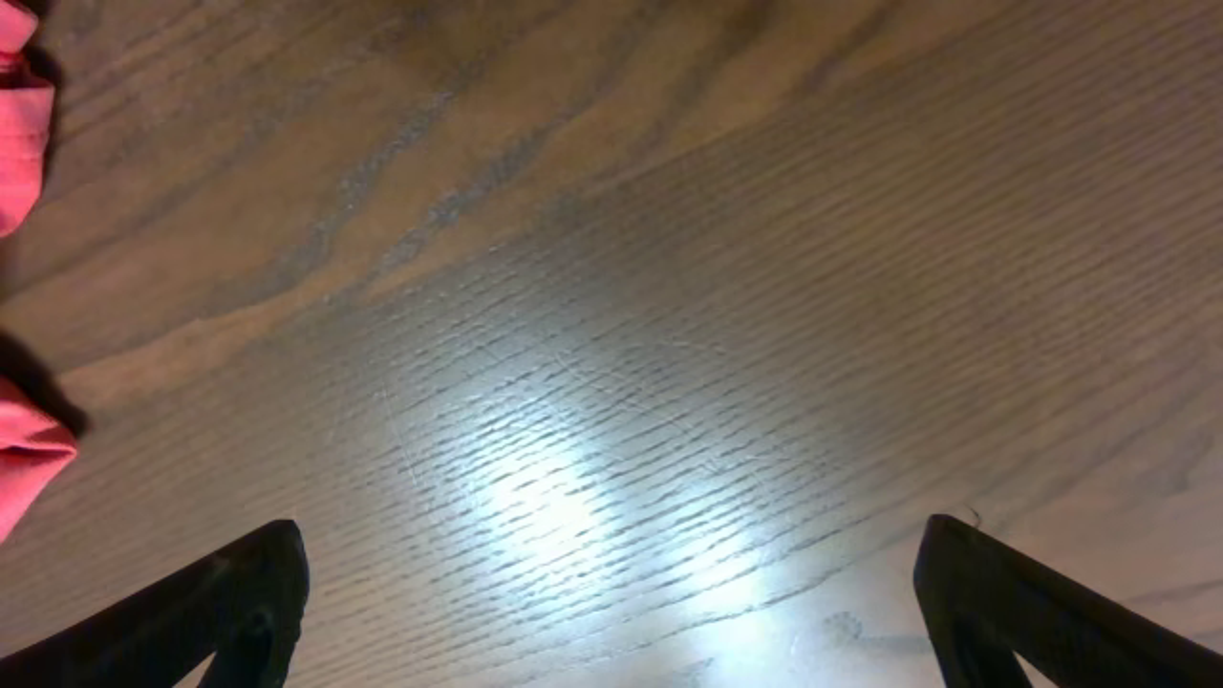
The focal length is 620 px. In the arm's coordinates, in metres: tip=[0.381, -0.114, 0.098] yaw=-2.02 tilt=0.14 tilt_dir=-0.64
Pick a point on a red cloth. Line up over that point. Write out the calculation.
Red cloth: pixel (35, 440)
Where the gripper would land: (598, 352)
Gap right in the image ≈ -0.189 m
Gap up in the image ≈ -0.030 m
Image right, in the arm's axes = (cos(yaw), sin(yaw)) = (cos(-2.02), sin(-2.02)) = (-0.434, -0.901)
Image up, in the arm's axes = (-sin(yaw), cos(yaw)) = (0.901, -0.434)
Move = gap right * image right + gap up * image up = -0.189 * (-0.434, -0.901) + (-0.030) * (0.901, -0.434) = (0.055, 0.183) m
Target = tip + move = (0.381, -0.114) + (0.055, 0.183) = (0.436, 0.069) m
Distance to move = sqrt(0.055^2 + 0.183^2) = 0.191 m
Lined up to begin with (within 0.02 m)? 0.191 >= 0.02, so no
